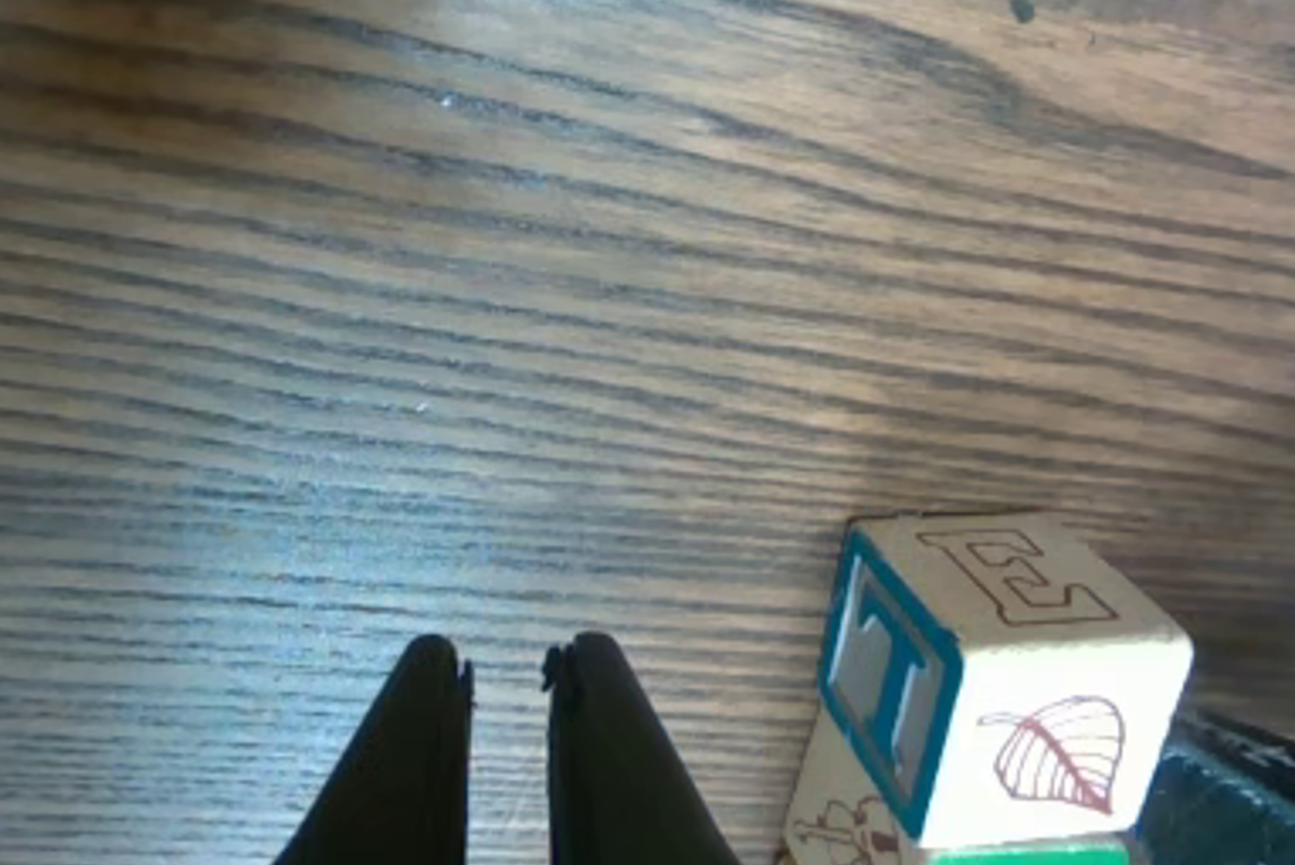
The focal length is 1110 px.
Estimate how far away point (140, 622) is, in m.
0.139
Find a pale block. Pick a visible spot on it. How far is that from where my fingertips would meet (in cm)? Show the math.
Where the fingertips would meet: pixel (483, 694), depth ~ 9.5 cm
Pale block: pixel (1008, 659), depth ~ 12.6 cm
Forward = object depth - fingertip depth = 12.6 - 9.5 = 3.1 cm
Right of the fingertips ~ 6.0 cm
Down from the fingertips ~ 0.7 cm
Distance = sqrt(forward**2 + right**2 + down**2) = sqrt(3.1**2 + 6.0**2 + 0.7**2) = 6.8 cm
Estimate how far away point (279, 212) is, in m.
0.123
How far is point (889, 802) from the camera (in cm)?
13.9
